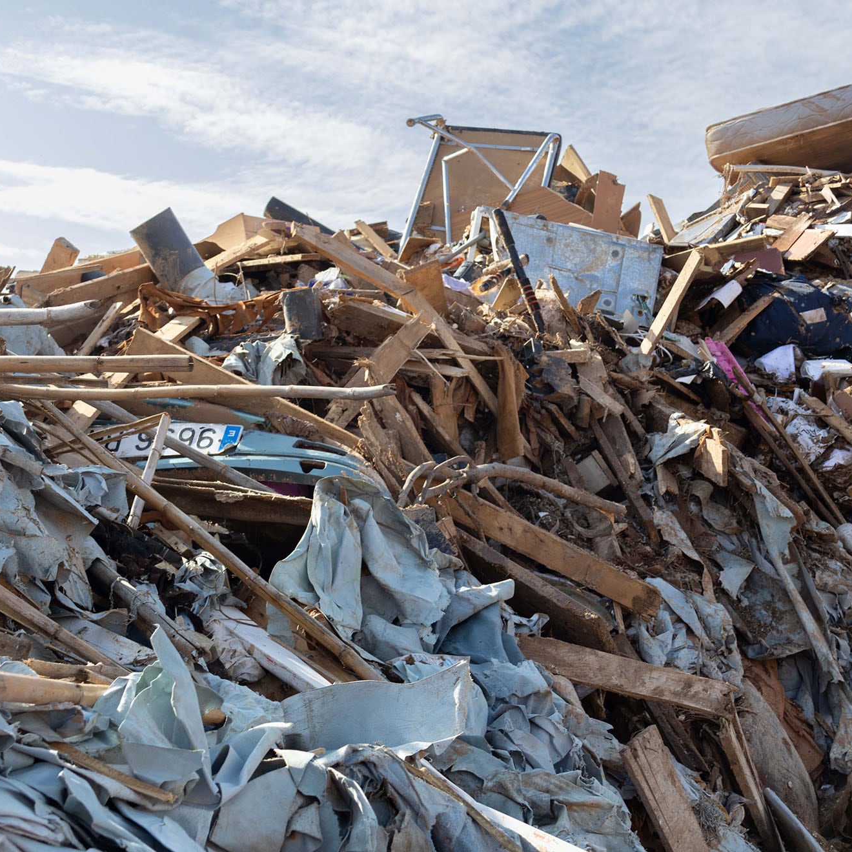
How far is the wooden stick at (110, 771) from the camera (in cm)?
225.4
